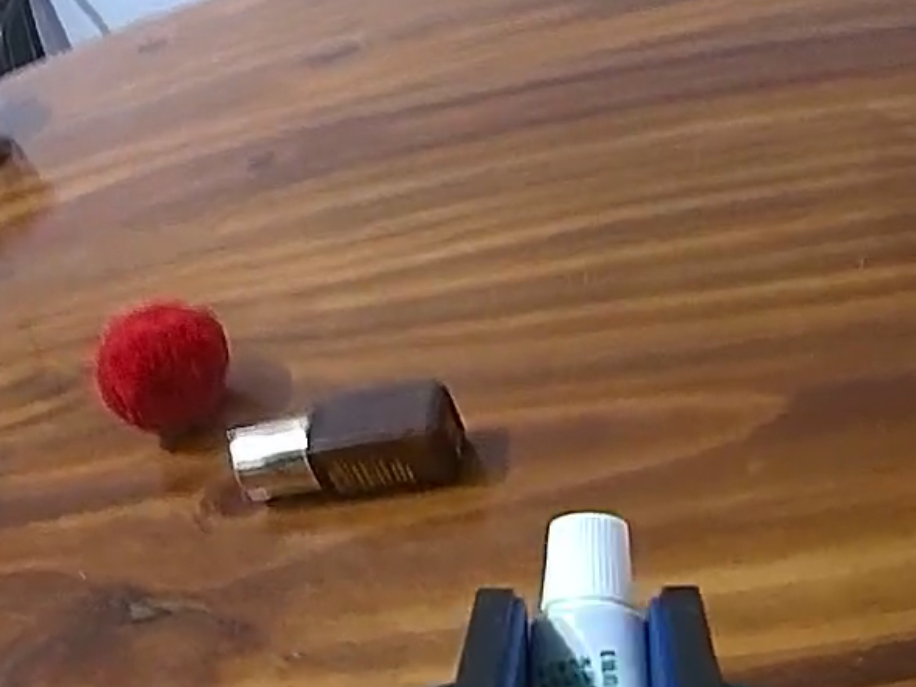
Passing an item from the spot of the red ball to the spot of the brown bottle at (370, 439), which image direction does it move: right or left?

right

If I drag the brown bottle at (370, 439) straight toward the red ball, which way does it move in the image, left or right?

left

